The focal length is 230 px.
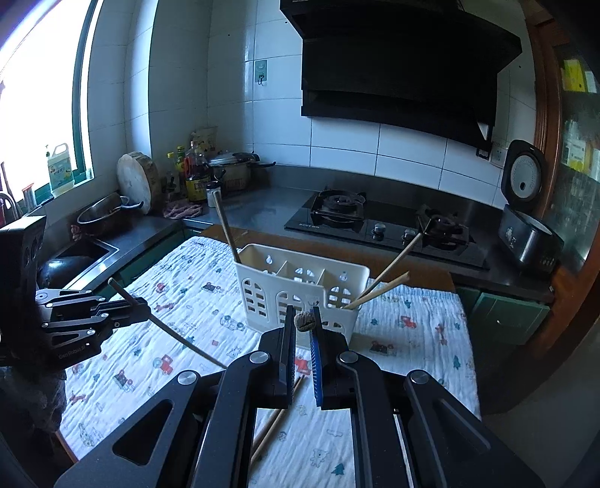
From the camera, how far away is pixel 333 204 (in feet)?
2.820

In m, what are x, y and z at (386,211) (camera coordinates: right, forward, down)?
(0.384, 0.959, -0.196)

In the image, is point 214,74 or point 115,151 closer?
point 115,151

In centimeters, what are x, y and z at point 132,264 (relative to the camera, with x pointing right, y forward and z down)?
(-58.8, 66.2, 3.0)

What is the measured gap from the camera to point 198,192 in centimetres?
94.0

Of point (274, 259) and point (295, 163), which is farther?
point (295, 163)

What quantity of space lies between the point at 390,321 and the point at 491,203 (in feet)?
3.240

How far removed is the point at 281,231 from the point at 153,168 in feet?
1.985

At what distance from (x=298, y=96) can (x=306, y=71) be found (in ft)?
0.537

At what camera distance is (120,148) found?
2.826ft

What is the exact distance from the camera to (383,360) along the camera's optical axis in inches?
13.45

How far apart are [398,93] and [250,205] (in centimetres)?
80.7

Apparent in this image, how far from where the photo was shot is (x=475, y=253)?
67.9 centimetres

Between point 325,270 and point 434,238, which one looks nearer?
point 325,270

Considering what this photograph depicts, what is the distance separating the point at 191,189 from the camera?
36.87 inches

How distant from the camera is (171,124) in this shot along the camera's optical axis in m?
0.905

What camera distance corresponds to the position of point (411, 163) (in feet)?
3.059
